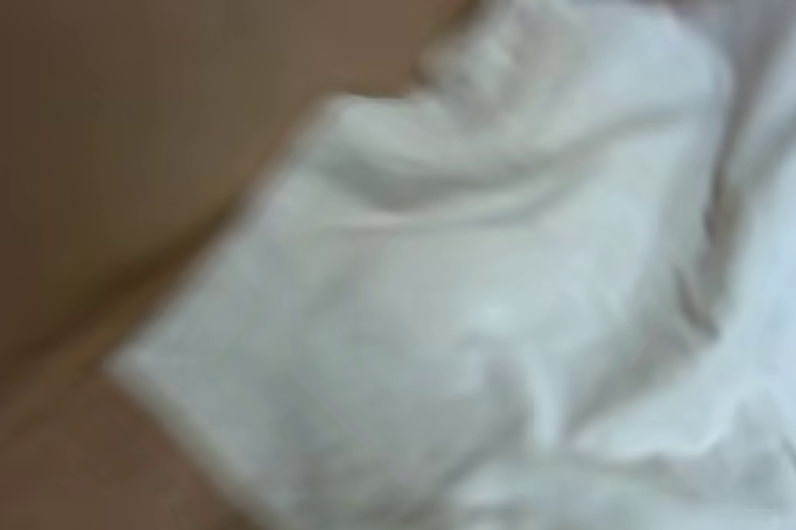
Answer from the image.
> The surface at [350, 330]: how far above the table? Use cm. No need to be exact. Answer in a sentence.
It's 0 cm up.
